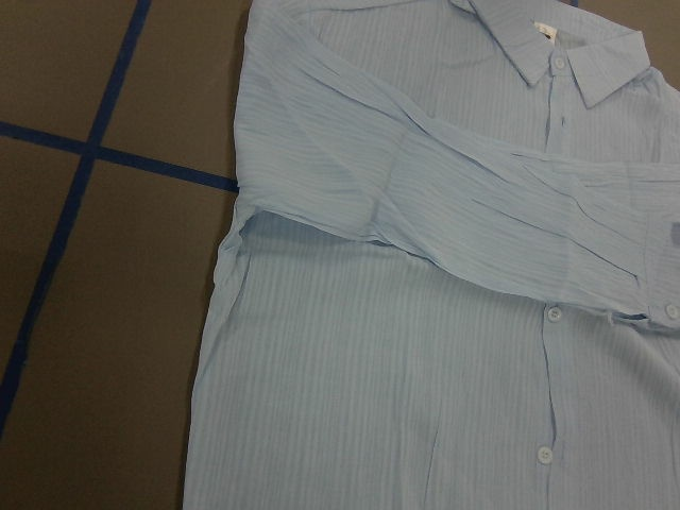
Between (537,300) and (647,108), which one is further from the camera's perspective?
(647,108)

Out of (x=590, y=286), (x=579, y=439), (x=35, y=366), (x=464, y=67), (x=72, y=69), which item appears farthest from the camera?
(x=464, y=67)

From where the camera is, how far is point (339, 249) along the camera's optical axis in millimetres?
375

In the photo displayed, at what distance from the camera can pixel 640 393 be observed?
0.41m

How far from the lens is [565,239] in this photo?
0.43 metres

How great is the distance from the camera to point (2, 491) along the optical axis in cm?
28.0

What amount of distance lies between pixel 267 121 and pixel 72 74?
142mm

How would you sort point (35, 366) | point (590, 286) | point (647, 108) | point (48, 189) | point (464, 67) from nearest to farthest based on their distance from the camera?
point (35, 366), point (48, 189), point (590, 286), point (464, 67), point (647, 108)

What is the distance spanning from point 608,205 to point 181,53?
1.295 ft

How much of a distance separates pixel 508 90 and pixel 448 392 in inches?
11.25

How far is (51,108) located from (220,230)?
0.474 feet

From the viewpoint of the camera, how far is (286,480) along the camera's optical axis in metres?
0.32

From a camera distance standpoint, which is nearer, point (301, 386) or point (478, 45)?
point (301, 386)

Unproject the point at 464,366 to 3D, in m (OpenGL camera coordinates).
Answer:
(0.094, -0.082, -0.375)

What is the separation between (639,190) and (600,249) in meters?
0.09

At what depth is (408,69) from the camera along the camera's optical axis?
1.441ft

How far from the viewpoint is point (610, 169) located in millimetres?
470

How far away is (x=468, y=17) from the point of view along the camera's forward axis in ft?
1.56

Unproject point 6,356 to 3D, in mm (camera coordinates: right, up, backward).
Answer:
(-203, -60, -300)

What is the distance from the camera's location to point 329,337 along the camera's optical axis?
35.5 cm

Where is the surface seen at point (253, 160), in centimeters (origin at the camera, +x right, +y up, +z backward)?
(-6.6, 7.4, -37.7)

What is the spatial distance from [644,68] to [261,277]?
453mm

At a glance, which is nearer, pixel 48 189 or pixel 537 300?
pixel 48 189
